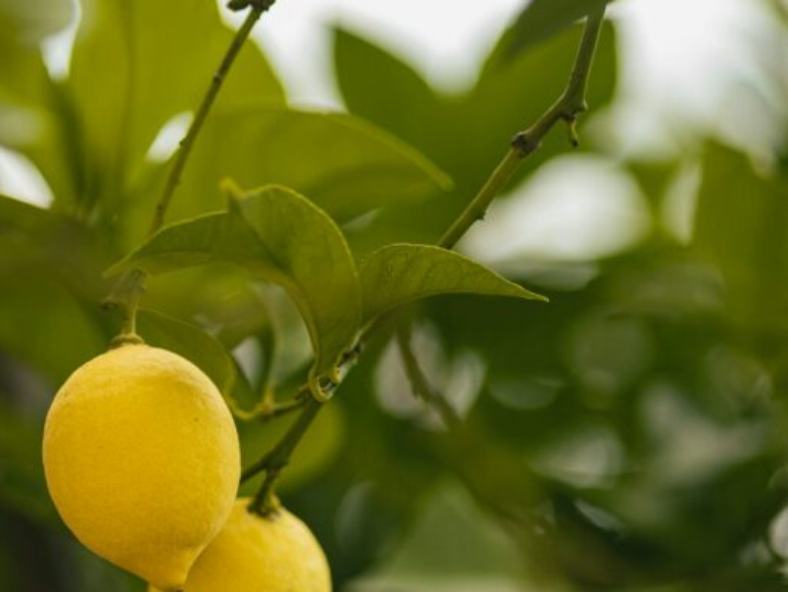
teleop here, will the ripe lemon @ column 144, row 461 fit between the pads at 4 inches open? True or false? True
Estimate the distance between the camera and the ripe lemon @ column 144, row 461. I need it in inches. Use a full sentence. The z-distance from the camera to the ripe lemon @ column 144, row 461 is 22.9 inches.
